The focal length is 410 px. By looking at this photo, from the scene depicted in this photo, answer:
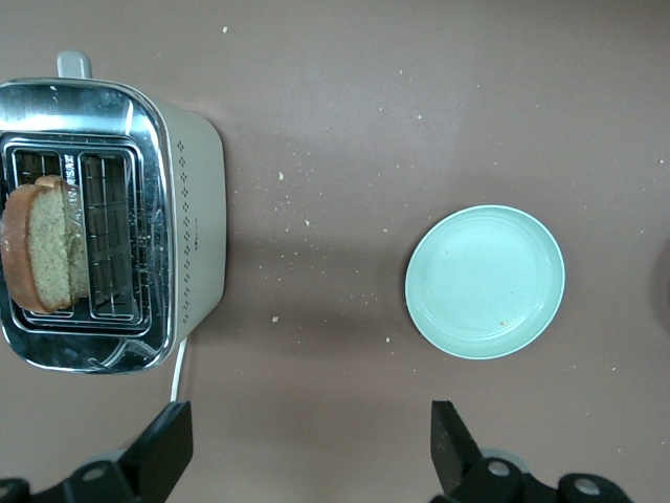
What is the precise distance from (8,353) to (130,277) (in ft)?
1.185

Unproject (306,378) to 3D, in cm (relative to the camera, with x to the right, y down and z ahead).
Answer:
(-4.4, 16.7, 55.3)

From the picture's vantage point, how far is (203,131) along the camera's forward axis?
1.375 feet

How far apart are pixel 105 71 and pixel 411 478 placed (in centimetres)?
67.1

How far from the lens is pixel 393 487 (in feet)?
1.932

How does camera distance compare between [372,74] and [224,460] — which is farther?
[224,460]

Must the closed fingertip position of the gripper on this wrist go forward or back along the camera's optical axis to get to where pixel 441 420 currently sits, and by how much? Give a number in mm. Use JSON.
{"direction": "back", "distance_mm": 30}

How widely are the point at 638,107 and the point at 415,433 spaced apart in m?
0.502

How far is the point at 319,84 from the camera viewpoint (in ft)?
1.564

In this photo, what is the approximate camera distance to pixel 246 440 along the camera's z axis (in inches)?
22.59

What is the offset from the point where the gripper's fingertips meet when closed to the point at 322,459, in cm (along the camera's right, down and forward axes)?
(-1.2, 22.9, 41.5)

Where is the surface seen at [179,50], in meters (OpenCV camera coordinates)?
(-0.186, -0.240, 0.470)

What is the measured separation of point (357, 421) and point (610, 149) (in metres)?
0.479

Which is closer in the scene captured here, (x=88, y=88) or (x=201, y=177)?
(x=88, y=88)

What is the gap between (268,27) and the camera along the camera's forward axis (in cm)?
46.5

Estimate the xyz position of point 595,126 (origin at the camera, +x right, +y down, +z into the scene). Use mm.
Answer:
(309, -156, 484)

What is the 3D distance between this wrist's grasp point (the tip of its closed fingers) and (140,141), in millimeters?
258

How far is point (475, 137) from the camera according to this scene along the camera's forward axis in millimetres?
488

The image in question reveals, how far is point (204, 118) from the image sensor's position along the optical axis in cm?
47.0

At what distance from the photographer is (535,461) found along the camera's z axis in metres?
0.579

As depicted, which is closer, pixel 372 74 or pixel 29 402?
pixel 372 74

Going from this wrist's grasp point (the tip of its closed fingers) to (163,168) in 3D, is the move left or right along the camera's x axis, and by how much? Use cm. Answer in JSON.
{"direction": "left", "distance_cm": 12.9}

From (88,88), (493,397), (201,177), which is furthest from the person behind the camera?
(493,397)

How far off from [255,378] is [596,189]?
50.3cm

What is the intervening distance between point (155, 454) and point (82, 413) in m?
0.564

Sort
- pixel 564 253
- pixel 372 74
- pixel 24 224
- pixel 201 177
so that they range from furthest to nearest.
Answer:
1. pixel 564 253
2. pixel 372 74
3. pixel 201 177
4. pixel 24 224

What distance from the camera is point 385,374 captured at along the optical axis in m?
0.552
